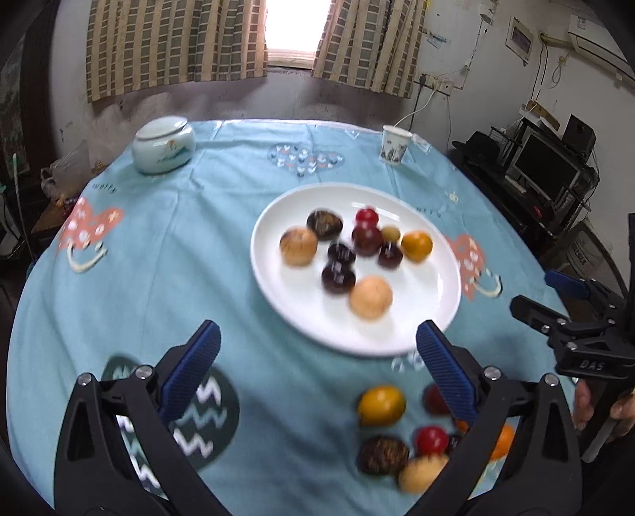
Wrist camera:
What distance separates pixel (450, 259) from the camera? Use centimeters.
Measured from the camera, pixel (450, 259) is 28.8 centimeters away.

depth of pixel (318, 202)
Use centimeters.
The depth of pixel (318, 202) is 34.1 centimeters.

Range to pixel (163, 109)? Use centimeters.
Seen from the camera, pixel (163, 109) lies at a depth of 82.1 centimeters.

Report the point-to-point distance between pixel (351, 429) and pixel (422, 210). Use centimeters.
Between pixel (351, 429) and pixel (422, 210), the distance is 37.3 centimeters.

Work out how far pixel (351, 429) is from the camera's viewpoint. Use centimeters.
The distance from the camera to pixel (351, 429) comes out to 16.5 centimeters.

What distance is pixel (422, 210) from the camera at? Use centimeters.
The estimated depth of pixel (422, 210) from the camera is 41.3 centimeters.

